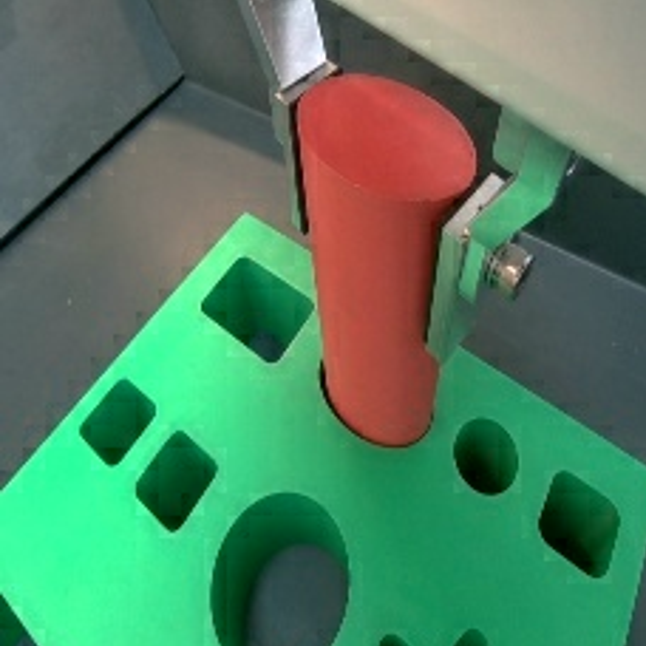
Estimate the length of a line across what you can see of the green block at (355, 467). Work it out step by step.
Real size ≈ 26.0 cm
Opposite edges: (26, 467), (641, 467)
Size in the image = 641 - 26 = 615 px
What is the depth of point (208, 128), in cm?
37.9
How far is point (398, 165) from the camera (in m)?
0.121
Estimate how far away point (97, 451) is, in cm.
20.8
